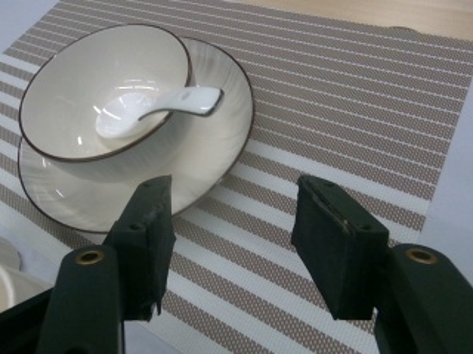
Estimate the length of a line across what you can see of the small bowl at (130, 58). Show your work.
Physical size ≈ 11.2 cm
Opposite edges: (22, 134), (186, 52)
Size in pixels = √((186 − 22)² + (134 − 52)²) = 183 px
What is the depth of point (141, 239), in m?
0.072
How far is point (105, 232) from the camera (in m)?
0.196
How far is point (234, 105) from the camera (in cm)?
24.6
